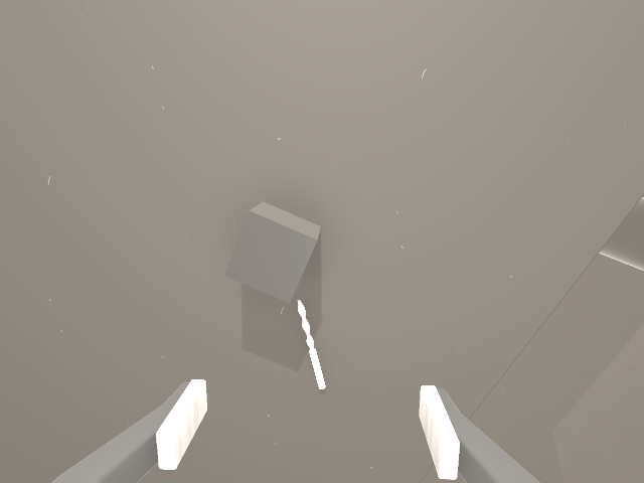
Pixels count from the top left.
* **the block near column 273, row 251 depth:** 26.3 cm.
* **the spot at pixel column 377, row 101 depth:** 28.5 cm.
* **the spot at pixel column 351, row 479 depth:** 35.7 cm.
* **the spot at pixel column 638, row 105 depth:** 27.8 cm.
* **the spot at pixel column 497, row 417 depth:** 125.9 cm.
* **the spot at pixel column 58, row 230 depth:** 31.7 cm.
